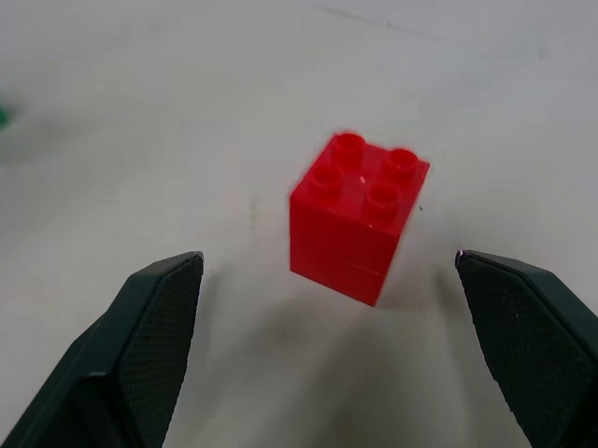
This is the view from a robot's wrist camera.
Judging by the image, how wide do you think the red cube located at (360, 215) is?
3.0 centimetres.
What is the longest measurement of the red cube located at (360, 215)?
4.5 centimetres.
